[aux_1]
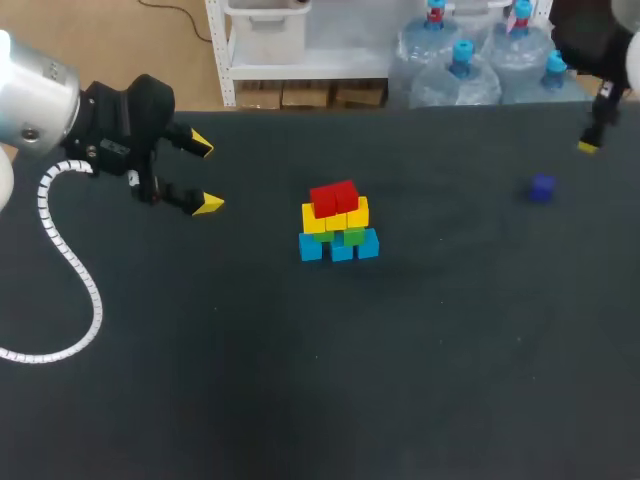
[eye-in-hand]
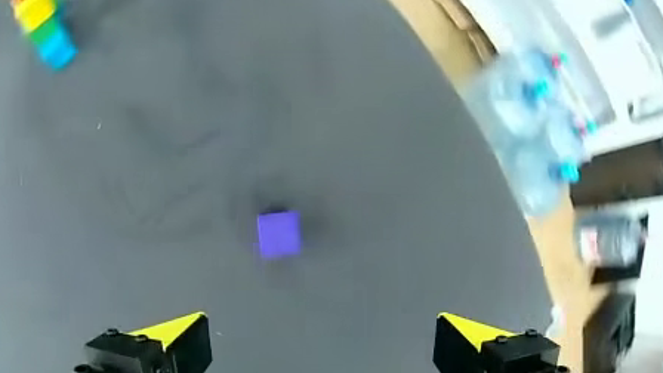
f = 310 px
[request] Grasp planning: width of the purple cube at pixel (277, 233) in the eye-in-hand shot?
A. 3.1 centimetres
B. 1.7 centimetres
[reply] A
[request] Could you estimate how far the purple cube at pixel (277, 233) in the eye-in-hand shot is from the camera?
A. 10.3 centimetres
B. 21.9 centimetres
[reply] B
